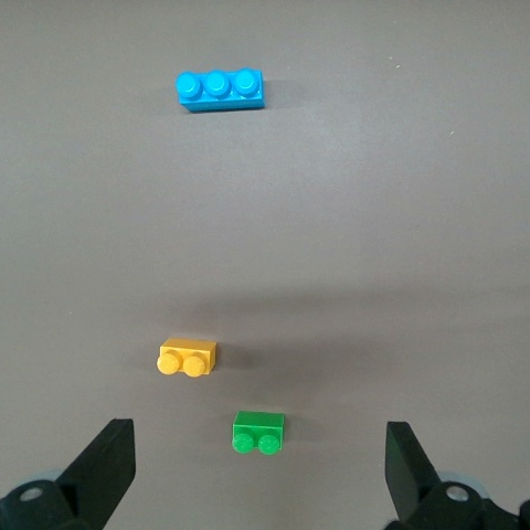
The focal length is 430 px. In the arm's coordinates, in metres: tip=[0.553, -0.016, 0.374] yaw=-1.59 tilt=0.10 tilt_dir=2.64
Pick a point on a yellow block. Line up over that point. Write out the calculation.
Yellow block: at (189, 356)
Spot straight below the gripper: (294, 267)
Gap right in the image ≈ -0.128 m
Gap up in the image ≈ -0.100 m
Image right, in the arm's axes = (cos(yaw), sin(yaw)) = (cos(-1.59), sin(-1.59)) = (-0.019, -1.000)
Image up, in the arm's axes = (-sin(yaw), cos(yaw)) = (1.000, -0.019)
Move = gap right · image right + gap up · image up = -0.128 · (-0.019, -1.000) + (-0.100) · (1.000, -0.019) = (-0.098, 0.130) m
New position = tip + move = (0.553, -0.016) + (-0.098, 0.130) = (0.455, 0.114) m
Length of the move = √((-0.098)² + 0.130²) = 0.163 m
Lined up already (within 0.02 m)? 0.163 ≥ 0.02, so no
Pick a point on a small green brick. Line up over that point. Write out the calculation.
Small green brick: at (255, 430)
Spot straight below the gripper: (294, 267)
Gap right in the image ≈ -0.051 m
Gap up in the image ≈ -0.198 m
Image right, in the arm's axes = (cos(yaw), sin(yaw)) = (cos(-1.59), sin(-1.59)) = (-0.019, -1.000)
Image up, in the arm's axes = (-sin(yaw), cos(yaw)) = (1.000, -0.019)
Move = gap right · image right + gap up · image up = -0.051 · (-0.019, -1.000) + (-0.198) · (1.000, -0.019) = (-0.197, 0.055) m
New position = tip + move = (0.553, -0.016) + (-0.197, 0.055) = (0.356, 0.039) m
Length of the move = √((-0.197)² + 0.055²) = 0.205 m
Lined up already (within 0.02 m)? 0.205 ≥ 0.02, so no
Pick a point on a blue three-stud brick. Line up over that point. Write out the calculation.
Blue three-stud brick: at (215, 91)
Spot straight below the gripper: (294, 267)
Gap right in the image ≈ -0.081 m
Gap up in the image ≈ 0.202 m
Image right, in the arm's axes = (cos(yaw), sin(yaw)) = (cos(-1.59), sin(-1.59)) = (-0.019, -1.000)
Image up, in the arm's axes = (-sin(yaw), cos(yaw)) = (1.000, -0.019)
Move = gap right · image right + gap up · image up = -0.081 · (-0.019, -1.000) + 0.202 · (1.000, -0.019) = (0.204, 0.077) m
New position = tip + move = (0.553, -0.016) + (0.204, 0.077) = (0.757, 0.061) m
Length of the move = √(0.204² + 0.077²) = 0.218 m
Lined up already (within 0.02 m)? 0.218 ≥ 0.02, so no
